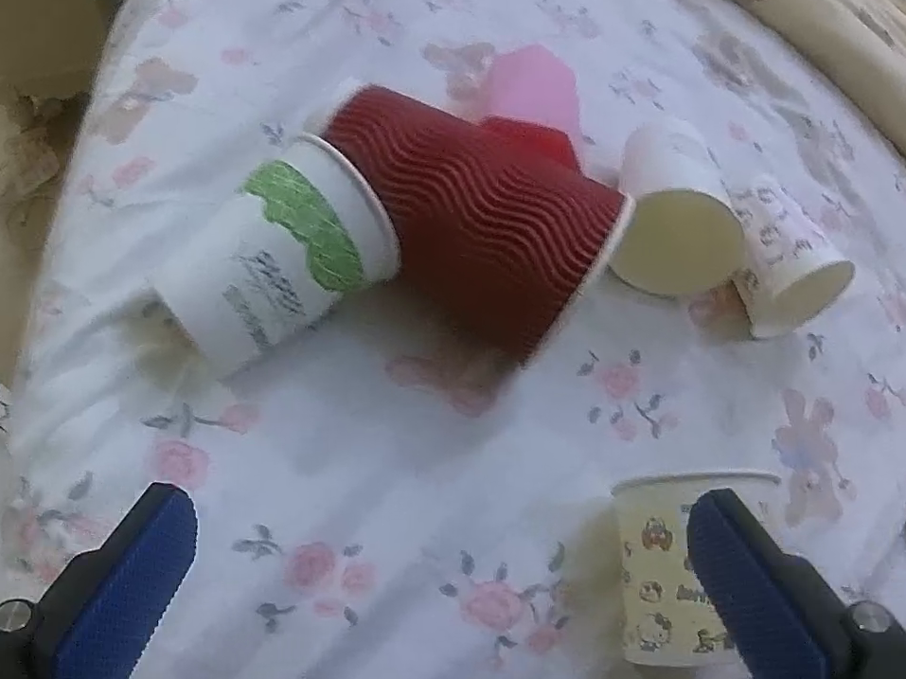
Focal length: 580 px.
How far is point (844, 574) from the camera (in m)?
0.222
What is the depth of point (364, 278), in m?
0.227
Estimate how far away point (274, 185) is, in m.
0.203
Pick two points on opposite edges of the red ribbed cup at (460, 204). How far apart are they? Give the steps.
Real size ~ 6.9 cm
Opposite edges: (420, 290), (495, 133)
Apparent size = sqrt((495 - 420)**2 + (290 - 133)**2) = 174 px
